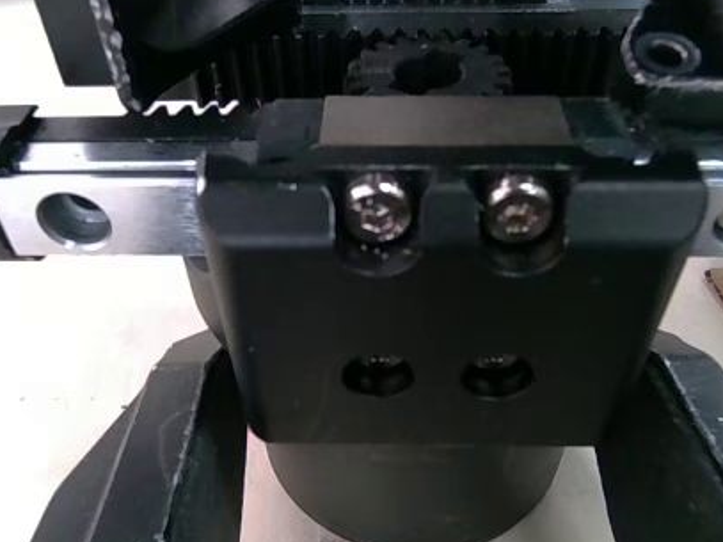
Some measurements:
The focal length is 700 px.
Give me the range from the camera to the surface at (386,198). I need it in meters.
0.054 m

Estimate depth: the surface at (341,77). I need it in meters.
0.077 m

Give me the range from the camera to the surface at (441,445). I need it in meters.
0.071 m

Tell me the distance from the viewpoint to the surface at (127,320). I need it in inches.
5.2 in

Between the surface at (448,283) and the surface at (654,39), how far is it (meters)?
0.030 m

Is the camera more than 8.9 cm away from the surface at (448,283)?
no

